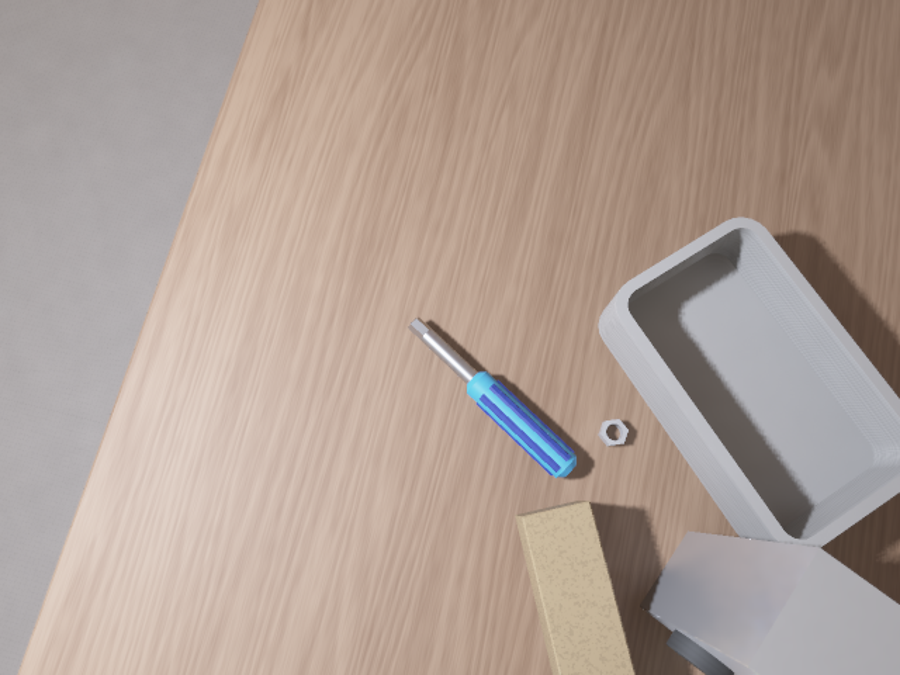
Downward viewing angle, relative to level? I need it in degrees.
76
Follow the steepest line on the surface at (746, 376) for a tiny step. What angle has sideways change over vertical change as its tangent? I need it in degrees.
90
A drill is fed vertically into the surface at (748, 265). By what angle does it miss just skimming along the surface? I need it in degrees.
0
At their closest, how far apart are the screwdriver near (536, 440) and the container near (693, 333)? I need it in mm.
49
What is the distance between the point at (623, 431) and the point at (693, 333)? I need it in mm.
67
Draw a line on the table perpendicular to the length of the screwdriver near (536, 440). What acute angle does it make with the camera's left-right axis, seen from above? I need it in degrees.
45
